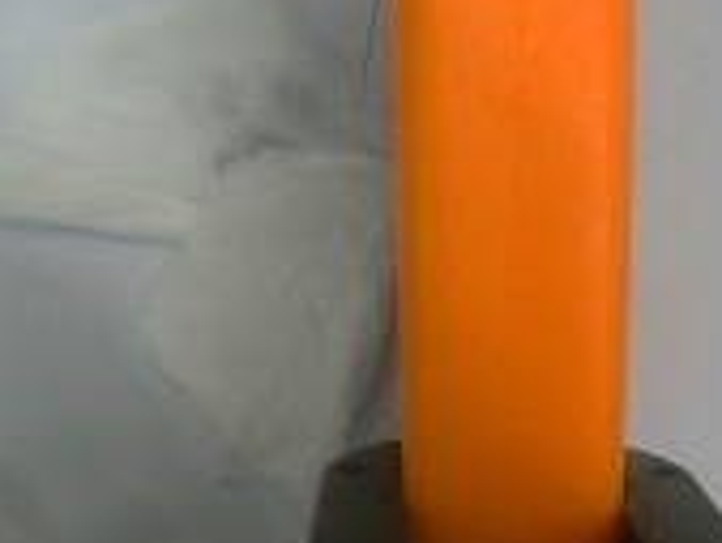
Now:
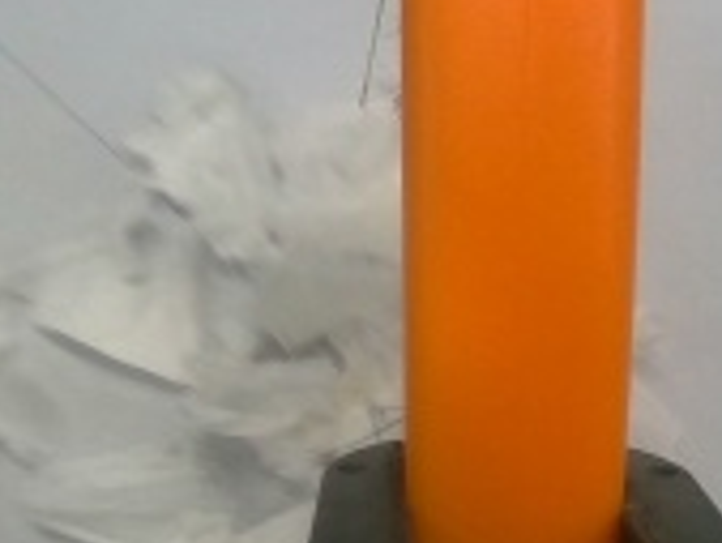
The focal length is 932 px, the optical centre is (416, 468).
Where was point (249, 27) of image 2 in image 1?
out of view
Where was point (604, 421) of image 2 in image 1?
moved
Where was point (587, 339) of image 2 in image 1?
moved
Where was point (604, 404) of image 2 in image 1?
moved
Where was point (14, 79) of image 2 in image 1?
out of view
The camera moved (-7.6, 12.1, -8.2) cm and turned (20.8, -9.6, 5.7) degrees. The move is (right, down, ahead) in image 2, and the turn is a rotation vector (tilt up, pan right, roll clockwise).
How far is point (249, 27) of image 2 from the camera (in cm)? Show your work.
Same point in image 1: out of view, so can't triangulate
Depth ≈ 24.8 cm
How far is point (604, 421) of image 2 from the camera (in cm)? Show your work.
Same point in image 1: it moved, so can't triangulate
Depth ≈ 8.7 cm
